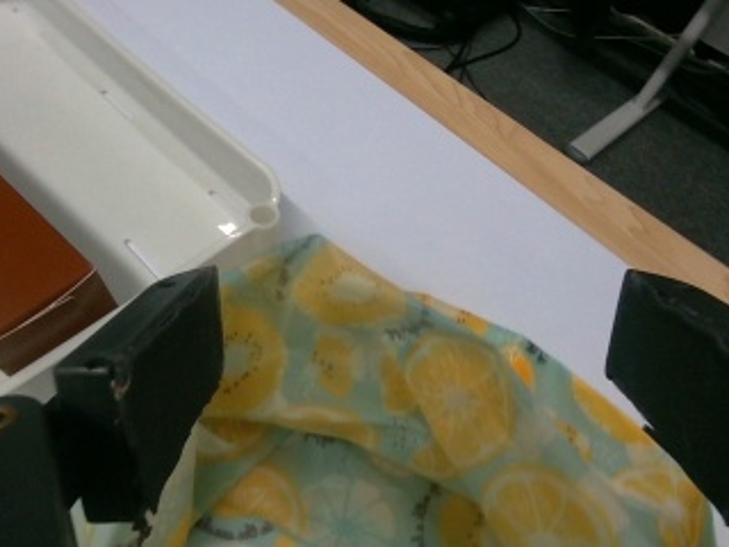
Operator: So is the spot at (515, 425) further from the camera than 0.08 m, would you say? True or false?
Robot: true
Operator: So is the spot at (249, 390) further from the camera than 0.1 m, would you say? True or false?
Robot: true
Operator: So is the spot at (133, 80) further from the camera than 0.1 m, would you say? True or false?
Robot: true
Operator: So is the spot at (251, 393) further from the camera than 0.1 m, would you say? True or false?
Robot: true
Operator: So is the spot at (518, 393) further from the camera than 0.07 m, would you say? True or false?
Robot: true
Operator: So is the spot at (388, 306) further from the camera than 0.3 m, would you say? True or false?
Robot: false
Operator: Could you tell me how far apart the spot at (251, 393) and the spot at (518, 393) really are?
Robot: 0.106 m
